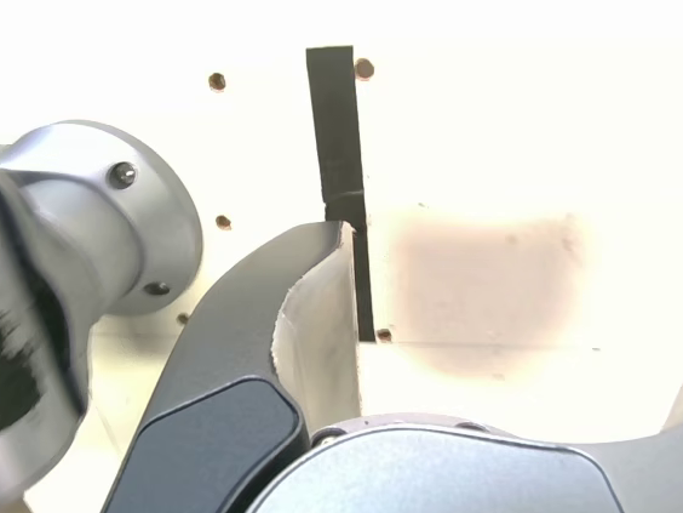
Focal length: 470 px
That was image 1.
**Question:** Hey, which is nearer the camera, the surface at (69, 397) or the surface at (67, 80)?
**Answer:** Going with the surface at (69, 397).

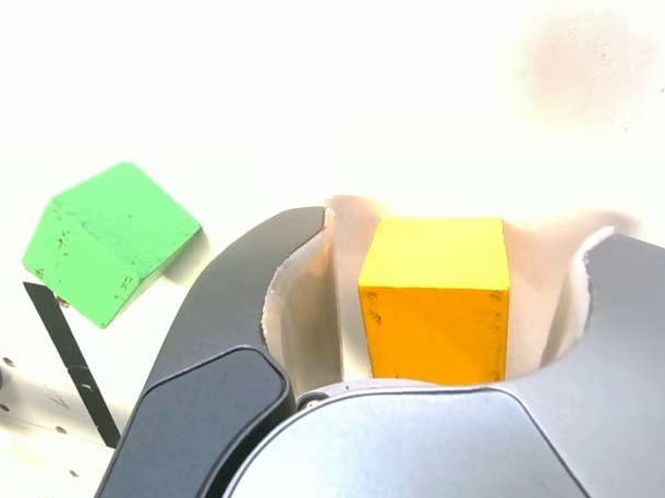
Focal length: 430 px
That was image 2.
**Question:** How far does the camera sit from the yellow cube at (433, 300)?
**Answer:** I'd say 0.115 m.

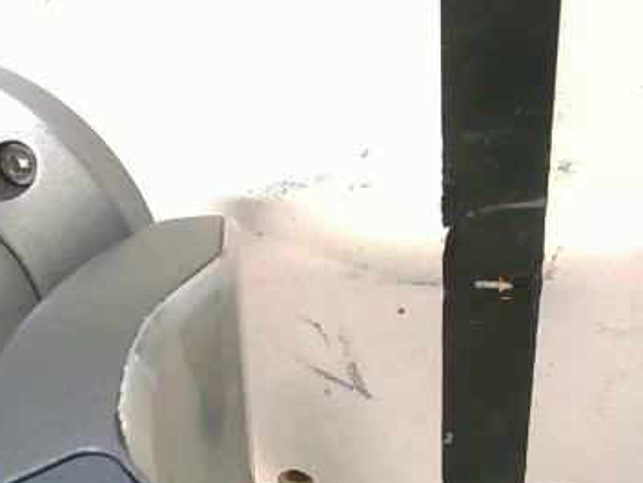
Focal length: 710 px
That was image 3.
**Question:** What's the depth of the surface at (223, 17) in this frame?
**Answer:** I'd say 0.141 m.

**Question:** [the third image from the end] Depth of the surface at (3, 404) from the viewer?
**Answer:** I'd say 0.153 m.

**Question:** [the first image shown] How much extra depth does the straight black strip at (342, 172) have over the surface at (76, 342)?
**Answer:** The straight black strip at (342, 172) is farther by 0.035 m.

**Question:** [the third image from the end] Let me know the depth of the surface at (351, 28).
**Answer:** It's 0.189 m away.

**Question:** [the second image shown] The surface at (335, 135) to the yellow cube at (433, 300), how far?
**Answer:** Around 0.064 m.

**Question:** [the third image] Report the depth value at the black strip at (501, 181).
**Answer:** Around 0.148 m.

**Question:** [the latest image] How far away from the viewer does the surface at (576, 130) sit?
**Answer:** Estimated at 0.141 m.

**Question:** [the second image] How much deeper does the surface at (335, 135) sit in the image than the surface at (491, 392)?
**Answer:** Roughly 0.084 m.

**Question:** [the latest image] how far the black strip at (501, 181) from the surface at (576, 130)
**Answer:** The distance is about 0.016 m.

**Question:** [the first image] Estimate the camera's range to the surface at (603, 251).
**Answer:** Looks like 0.217 m.

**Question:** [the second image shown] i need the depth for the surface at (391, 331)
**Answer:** Roughly 0.124 m.

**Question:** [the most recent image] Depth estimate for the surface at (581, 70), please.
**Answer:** That's 0.136 m.

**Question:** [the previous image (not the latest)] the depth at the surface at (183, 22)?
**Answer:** About 0.136 m from the camera.

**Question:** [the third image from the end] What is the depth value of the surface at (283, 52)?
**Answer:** About 0.197 m from the camera.

